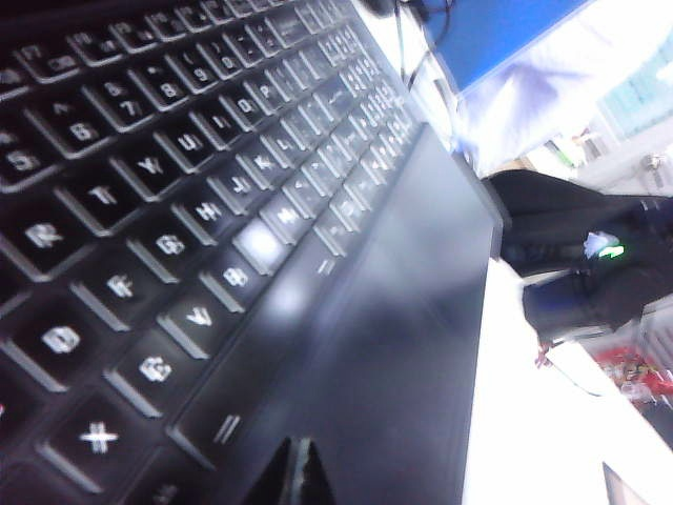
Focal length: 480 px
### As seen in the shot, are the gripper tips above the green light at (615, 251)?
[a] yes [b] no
b

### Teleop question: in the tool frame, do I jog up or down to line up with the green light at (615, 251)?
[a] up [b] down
b

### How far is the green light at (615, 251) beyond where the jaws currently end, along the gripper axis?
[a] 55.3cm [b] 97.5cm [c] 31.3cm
c

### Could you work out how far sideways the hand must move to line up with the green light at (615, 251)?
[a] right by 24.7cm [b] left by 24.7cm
a

